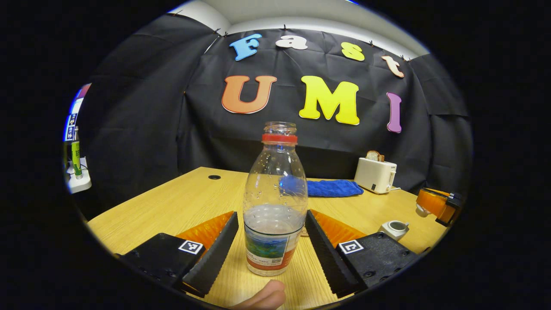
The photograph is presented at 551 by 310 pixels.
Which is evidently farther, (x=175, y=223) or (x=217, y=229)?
(x=175, y=223)

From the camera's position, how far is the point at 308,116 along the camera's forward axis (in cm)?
63.1

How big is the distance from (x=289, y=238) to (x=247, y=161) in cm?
58.4

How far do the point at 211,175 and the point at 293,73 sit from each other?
0.730 meters

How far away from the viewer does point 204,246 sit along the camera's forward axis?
0.068 meters

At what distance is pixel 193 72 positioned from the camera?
580 millimetres

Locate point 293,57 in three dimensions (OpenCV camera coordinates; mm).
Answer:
(114, -686, 622)

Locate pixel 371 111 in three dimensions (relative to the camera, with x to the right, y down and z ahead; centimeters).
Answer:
(54.5, -28.9, 58.8)

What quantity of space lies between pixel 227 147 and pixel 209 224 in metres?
0.584

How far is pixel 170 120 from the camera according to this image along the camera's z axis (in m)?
0.536

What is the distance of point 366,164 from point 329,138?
9.28 inches

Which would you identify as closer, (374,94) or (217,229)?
(217,229)

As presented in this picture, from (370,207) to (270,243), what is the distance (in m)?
0.407

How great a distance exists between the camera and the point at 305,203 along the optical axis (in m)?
0.108

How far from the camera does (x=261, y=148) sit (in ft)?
2.119

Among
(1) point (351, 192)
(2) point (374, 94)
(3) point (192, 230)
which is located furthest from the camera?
(2) point (374, 94)

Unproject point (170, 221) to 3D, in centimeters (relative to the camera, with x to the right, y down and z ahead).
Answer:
(-20.5, 14.6, 17.8)

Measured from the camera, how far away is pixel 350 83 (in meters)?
0.603

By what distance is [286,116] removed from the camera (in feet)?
2.092

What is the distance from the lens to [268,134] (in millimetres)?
104

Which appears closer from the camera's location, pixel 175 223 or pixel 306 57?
pixel 175 223

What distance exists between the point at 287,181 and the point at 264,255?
0.291 feet

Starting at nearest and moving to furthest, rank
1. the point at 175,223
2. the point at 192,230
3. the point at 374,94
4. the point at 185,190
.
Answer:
1. the point at 192,230
2. the point at 175,223
3. the point at 185,190
4. the point at 374,94
